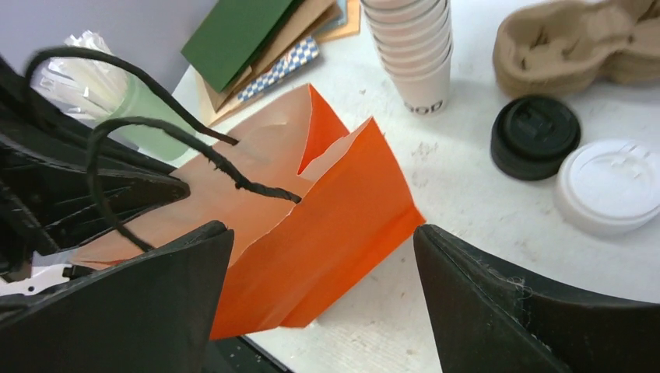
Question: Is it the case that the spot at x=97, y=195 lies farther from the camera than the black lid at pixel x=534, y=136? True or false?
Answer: False

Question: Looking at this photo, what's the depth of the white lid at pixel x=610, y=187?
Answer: Roughly 32.7 cm

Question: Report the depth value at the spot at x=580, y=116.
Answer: Roughly 41.7 cm

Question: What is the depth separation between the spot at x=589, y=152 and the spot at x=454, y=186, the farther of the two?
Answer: Roughly 10.7 cm

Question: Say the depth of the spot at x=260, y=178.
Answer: Roughly 22.4 cm

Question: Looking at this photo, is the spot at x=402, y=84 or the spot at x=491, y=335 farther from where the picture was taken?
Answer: The spot at x=402, y=84

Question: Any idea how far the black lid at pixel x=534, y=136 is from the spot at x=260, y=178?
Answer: Roughly 31.3 cm

